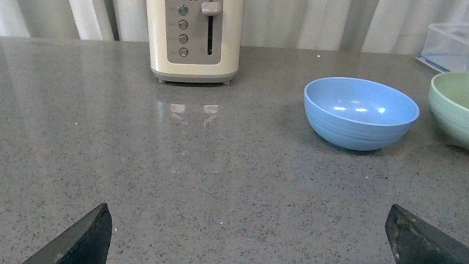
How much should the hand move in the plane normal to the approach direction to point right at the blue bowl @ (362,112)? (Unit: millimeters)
209 millimeters right, then 128 millimeters down
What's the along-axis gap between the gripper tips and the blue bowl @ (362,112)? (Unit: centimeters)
36 centimeters
